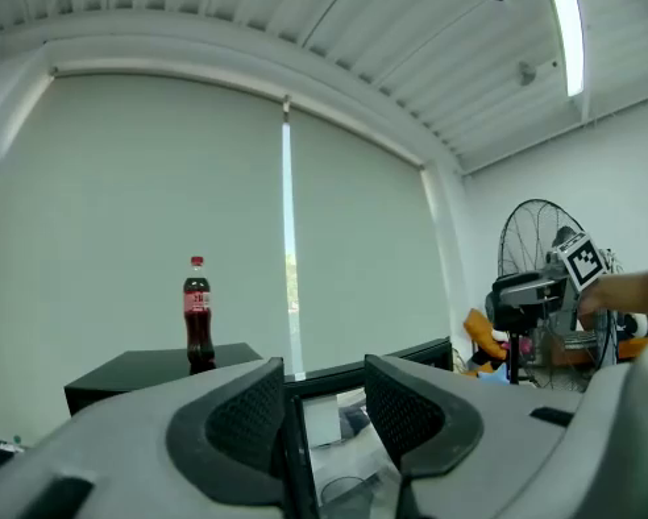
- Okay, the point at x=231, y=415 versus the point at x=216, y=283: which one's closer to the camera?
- the point at x=231, y=415
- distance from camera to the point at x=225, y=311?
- 83.3 centimeters
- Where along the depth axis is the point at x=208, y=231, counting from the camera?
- 85.1 centimeters
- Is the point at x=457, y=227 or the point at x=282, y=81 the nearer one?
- the point at x=282, y=81
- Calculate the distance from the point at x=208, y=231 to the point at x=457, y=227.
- 231.1 centimeters
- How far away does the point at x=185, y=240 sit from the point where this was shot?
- 78.3 centimeters
